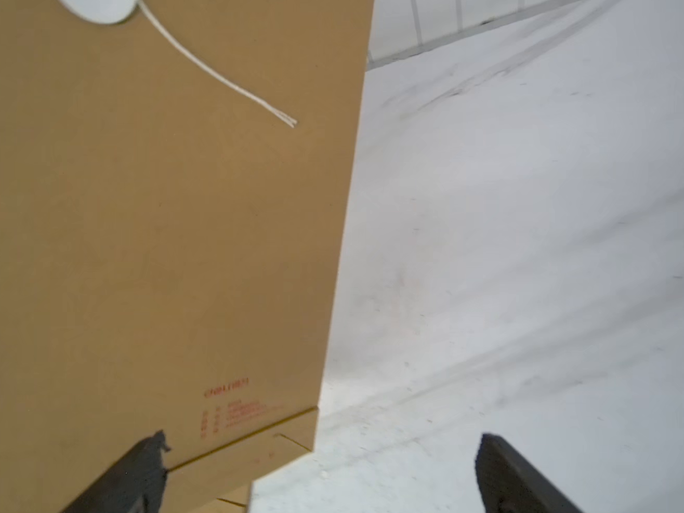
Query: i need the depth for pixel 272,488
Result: 13.7 in
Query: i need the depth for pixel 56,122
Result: 4.7 in
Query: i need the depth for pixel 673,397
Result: 11.1 in
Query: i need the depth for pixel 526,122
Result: 16.6 in
